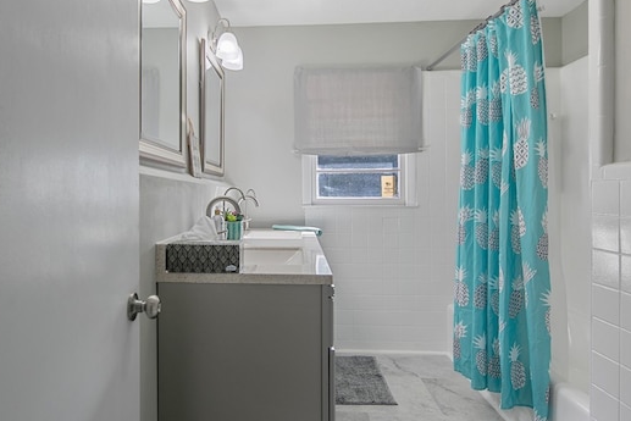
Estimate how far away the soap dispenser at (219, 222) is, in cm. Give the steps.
Edges: (216, 208), (223, 240)
Physical size ≈ 16.4 cm
Size in pixels = √((223 - 216)² + (240 - 208)²) = 33 px
Focal length ≈ 390 px
Distance = focal length · physical size / size in pixels = 390 · 16.4 / 33 = 193.8 cm
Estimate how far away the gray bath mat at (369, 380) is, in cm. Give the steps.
Edges: (335, 401), (396, 401)
Physical size ≈ 37.1 cm
Size in pixels = 396 - 335 = 61 px
Distance = focal length · physical size / size in pixels = 390 · 37.1 / 61 = 237.2 cm
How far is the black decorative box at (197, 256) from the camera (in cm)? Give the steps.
Edges: (165, 258), (240, 258)
Physical size ≈ 26.5 cm
Size in pixels = 240 - 165 = 75 px
Distance = focal length · physical size / size in pixels = 390 · 26.5 / 75 = 137.8 cm
